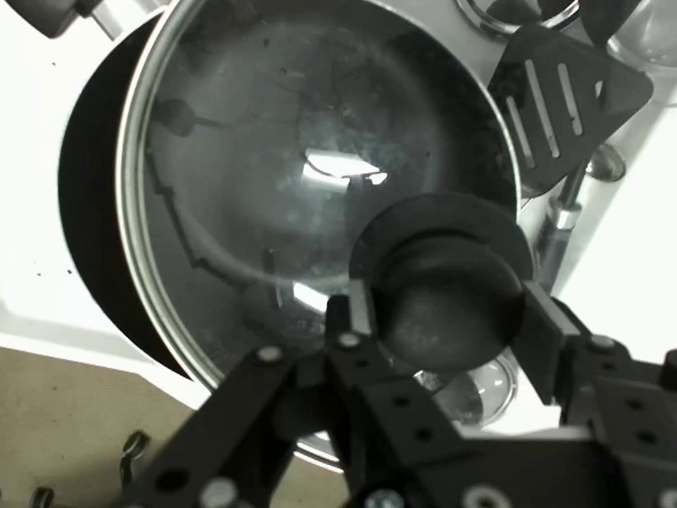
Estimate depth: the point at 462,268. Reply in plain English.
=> Roughly 15.1 centimetres.
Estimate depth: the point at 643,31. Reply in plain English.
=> Roughly 30.8 centimetres.
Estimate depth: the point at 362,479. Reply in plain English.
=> Roughly 10.6 centimetres.
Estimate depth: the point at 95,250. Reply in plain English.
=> Roughly 30.4 centimetres.
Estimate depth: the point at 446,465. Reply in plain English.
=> Roughly 7.8 centimetres.
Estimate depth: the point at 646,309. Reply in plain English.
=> Roughly 45.1 centimetres.
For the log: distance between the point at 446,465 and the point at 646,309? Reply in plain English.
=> It comes to 45.2 centimetres.
